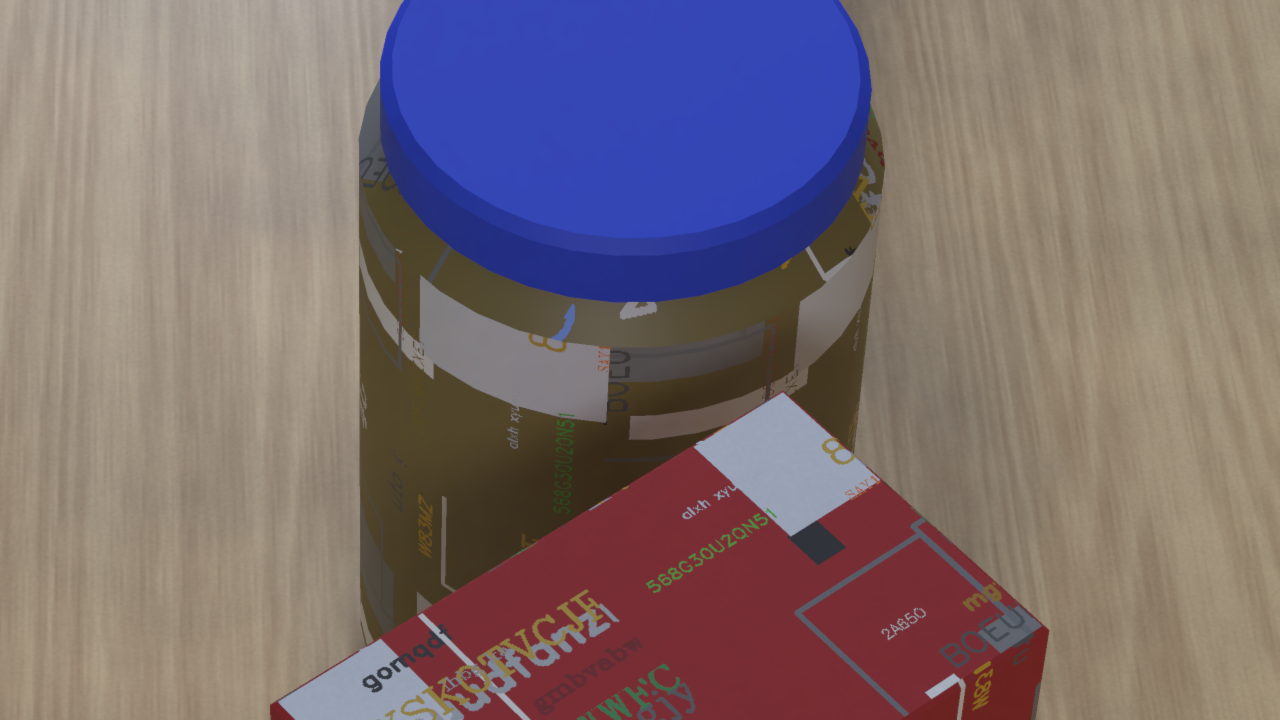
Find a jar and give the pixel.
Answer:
(595, 259)

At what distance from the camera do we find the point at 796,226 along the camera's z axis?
2.686ft

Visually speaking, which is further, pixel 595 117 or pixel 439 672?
pixel 595 117

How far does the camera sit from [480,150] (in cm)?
81.9

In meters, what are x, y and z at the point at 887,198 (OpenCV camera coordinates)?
(0.050, -0.032, 1.018)

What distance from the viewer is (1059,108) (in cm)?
103.7

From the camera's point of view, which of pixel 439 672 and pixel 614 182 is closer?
pixel 439 672

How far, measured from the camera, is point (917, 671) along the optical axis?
0.723m

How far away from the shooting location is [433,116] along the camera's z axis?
32.44 inches

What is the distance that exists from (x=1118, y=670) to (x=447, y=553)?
14.1 cm

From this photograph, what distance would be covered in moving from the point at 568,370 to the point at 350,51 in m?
0.231

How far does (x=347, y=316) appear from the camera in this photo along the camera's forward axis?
991 millimetres

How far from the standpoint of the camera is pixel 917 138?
1.030 metres

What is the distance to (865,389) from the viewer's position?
0.984 m

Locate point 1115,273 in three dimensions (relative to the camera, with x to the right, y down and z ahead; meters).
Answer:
(0.094, -0.017, 1.007)

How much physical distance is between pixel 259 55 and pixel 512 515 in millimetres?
211

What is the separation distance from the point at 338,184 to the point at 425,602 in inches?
5.92

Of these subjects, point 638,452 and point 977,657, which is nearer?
point 977,657
